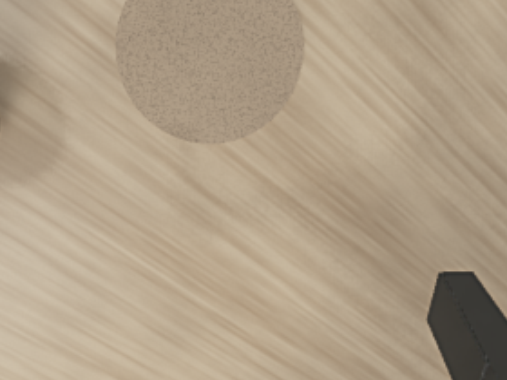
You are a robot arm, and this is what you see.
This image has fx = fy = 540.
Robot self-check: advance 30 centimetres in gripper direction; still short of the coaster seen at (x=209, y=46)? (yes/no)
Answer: no
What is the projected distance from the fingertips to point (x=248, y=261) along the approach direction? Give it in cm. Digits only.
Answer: 14.9
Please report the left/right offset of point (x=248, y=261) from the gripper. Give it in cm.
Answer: right: 1.9
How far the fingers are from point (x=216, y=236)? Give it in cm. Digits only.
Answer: 17.7
